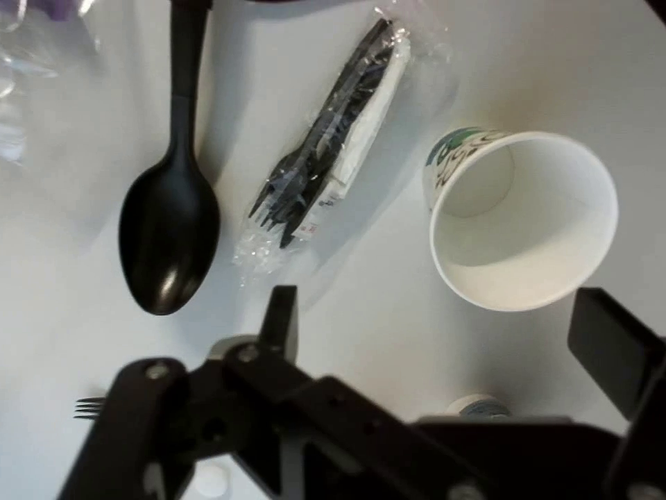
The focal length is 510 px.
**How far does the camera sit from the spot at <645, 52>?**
12.3 inches

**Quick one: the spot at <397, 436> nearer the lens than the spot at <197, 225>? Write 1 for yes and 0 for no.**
1

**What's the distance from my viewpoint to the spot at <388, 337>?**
15.3 inches

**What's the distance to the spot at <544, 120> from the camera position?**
12.9 inches

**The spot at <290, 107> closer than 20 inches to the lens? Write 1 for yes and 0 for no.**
1

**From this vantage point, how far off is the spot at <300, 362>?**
15.6 inches

